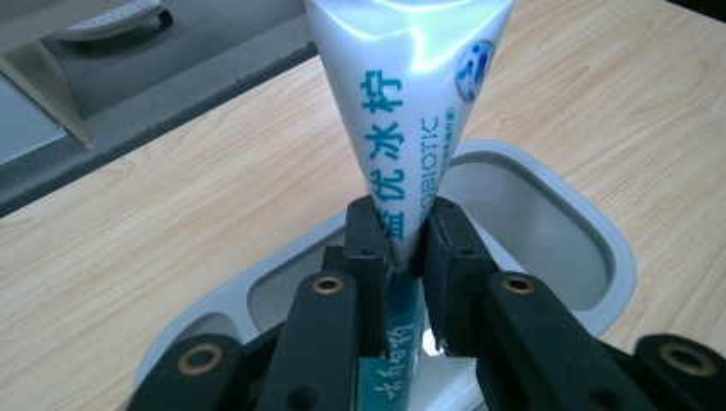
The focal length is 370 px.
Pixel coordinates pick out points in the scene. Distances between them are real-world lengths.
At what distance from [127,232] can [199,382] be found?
10.61 inches

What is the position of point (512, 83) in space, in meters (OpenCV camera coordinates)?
(0.128, -0.105, 0.318)

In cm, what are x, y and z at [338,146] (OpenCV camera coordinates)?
(-2.0, -4.8, 30.1)

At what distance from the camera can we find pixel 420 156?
7.5cm

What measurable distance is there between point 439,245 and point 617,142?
262 millimetres

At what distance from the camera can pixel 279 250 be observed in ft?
0.412

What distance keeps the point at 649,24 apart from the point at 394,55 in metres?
0.410

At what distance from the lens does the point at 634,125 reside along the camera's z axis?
0.281 meters

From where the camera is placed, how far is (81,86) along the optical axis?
1424 mm

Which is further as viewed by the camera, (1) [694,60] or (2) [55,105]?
(2) [55,105]

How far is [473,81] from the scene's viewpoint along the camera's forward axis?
0.225 ft

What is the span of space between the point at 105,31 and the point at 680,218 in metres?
1.855

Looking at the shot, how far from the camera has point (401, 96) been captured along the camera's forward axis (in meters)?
0.066

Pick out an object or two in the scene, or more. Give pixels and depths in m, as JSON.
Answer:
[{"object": "white toothpaste tube", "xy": [403, 110], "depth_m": 0.067}, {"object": "light grey holder", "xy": [591, 232], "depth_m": 0.121}]

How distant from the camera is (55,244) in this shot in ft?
0.904

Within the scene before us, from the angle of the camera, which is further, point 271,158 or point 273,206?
point 271,158

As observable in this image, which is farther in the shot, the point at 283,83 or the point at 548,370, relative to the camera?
the point at 283,83

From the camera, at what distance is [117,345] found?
23.0 cm
